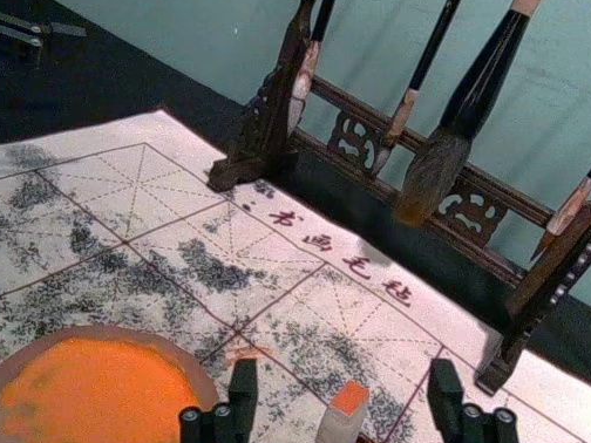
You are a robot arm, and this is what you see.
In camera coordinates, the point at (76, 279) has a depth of 272 mm.
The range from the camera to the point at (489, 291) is 375 mm.
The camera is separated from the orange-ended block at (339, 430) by 155 mm.
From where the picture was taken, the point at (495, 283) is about 388 mm away.
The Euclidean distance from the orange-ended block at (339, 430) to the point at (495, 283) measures 282 mm.
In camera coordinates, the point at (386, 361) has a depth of 280 mm.
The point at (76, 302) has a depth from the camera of 259 mm.
